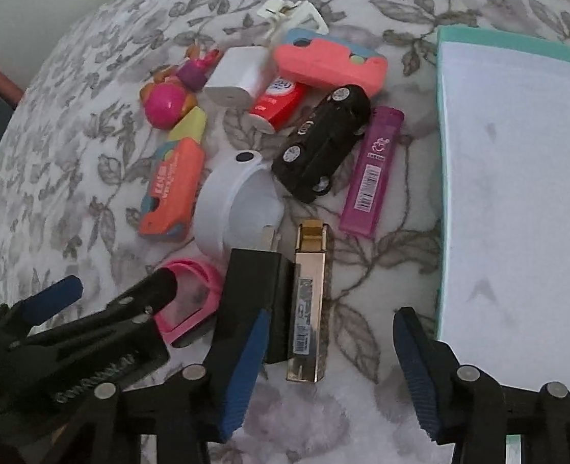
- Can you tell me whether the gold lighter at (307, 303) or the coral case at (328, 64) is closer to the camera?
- The gold lighter.
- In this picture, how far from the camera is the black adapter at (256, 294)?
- 0.138 m.
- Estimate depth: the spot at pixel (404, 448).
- 0.128 m.
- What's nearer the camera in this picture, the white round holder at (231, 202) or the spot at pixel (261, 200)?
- The white round holder at (231, 202).
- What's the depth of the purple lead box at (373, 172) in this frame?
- 0.163 m.
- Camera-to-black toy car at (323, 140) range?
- 0.162 m.
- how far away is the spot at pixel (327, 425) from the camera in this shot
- 0.145 m.
